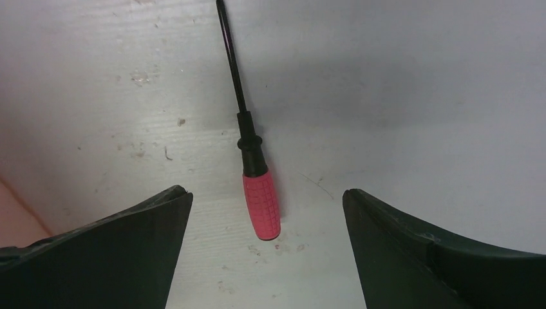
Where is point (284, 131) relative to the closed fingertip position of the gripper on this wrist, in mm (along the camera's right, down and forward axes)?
(12, -33, 33)

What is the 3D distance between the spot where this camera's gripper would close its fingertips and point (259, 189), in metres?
0.04

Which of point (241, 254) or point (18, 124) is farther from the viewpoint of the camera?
point (241, 254)

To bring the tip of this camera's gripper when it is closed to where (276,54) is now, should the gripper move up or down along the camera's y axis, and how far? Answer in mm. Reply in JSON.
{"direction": "up", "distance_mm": 75}

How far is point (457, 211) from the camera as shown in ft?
0.72

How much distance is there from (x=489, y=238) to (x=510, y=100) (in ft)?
0.42

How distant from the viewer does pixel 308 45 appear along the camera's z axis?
0.16 meters

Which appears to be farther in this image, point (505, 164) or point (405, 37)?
point (505, 164)

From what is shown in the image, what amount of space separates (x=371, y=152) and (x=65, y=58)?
19.7 centimetres

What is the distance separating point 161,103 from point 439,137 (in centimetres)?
18.3

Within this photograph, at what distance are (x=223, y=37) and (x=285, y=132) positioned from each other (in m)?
0.07

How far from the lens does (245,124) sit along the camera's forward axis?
174 millimetres

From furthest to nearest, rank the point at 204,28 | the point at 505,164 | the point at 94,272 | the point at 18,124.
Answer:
the point at 505,164, the point at 18,124, the point at 204,28, the point at 94,272

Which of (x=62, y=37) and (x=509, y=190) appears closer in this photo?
(x=62, y=37)

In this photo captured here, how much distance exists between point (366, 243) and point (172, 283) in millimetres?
213

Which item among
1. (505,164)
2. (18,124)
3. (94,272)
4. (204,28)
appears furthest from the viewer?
(505,164)

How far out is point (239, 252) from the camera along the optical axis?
0.782ft

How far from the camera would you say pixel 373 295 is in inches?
4.12

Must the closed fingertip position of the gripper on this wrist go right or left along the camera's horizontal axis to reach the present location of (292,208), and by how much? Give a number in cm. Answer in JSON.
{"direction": "right", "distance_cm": 2.0}

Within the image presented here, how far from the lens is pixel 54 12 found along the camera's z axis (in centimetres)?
14.6

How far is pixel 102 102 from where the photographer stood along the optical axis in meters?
0.17

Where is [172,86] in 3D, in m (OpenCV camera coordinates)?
(-0.059, -0.040, 0.167)

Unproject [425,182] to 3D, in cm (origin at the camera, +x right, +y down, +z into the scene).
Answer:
(11.4, 2.1, 20.5)

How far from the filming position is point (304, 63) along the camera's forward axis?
162 mm

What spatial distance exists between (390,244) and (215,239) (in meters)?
0.17

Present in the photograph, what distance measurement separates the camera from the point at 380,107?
0.18m

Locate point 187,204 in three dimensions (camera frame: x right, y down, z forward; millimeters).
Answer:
(-42, 25, 141)
